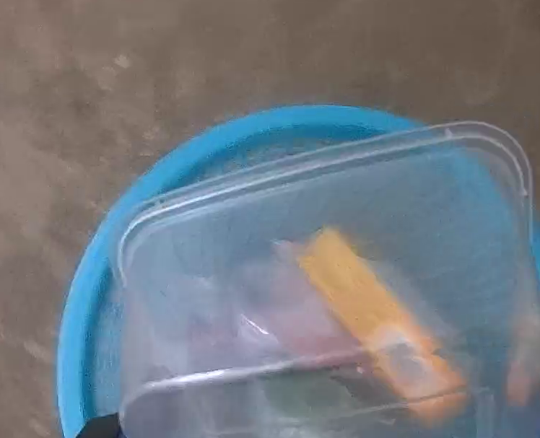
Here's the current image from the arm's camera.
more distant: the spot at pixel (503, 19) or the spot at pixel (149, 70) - The spot at pixel (503, 19).
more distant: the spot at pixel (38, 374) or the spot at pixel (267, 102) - The spot at pixel (267, 102).
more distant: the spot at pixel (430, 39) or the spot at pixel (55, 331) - The spot at pixel (430, 39).
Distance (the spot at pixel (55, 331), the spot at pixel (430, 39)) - 22in.
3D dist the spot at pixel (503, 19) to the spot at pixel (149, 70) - 21in.
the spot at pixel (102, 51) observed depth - 18in.
